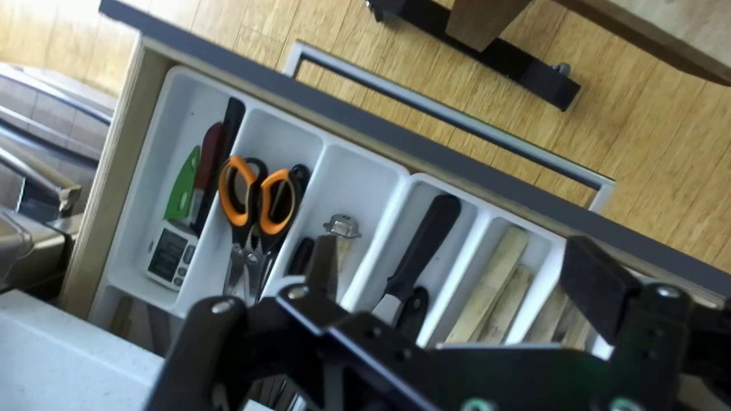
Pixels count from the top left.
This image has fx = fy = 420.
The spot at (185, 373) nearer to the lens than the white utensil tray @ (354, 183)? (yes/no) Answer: Yes.
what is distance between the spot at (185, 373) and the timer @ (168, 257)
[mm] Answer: 478 millimeters
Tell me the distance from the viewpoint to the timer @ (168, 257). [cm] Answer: I'd say 51.7 centimeters.
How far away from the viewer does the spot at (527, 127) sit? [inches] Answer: It's roughly 46.4 inches from the lens.
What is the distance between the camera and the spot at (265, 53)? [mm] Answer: Its depth is about 1212 millimeters.
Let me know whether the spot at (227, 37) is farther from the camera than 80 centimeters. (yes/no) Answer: Yes.
